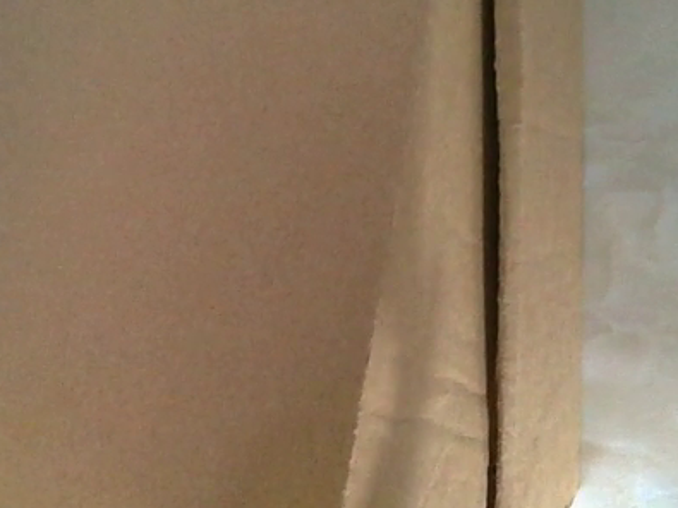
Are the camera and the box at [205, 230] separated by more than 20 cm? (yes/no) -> no
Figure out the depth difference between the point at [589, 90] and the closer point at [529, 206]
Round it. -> around 3 cm
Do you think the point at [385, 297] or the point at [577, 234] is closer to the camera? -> the point at [385, 297]
